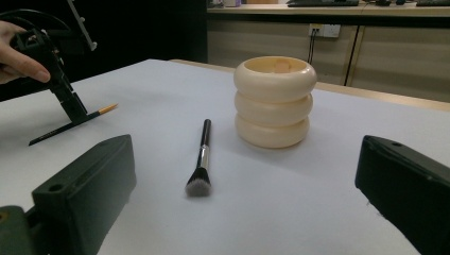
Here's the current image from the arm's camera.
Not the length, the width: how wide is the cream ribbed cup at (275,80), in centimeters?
around 9.6 centimeters

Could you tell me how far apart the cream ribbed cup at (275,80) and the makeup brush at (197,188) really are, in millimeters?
around 143 millimeters

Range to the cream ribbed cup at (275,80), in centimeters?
around 25.4 centimeters

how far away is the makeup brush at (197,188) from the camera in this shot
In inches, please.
around 9.3 inches

